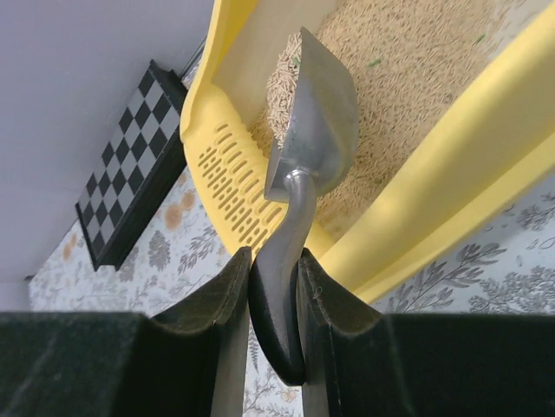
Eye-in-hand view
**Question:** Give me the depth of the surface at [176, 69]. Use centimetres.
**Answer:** 53.7 centimetres, roughly.

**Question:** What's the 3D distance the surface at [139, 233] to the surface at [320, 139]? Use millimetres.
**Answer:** 464 millimetres or so.

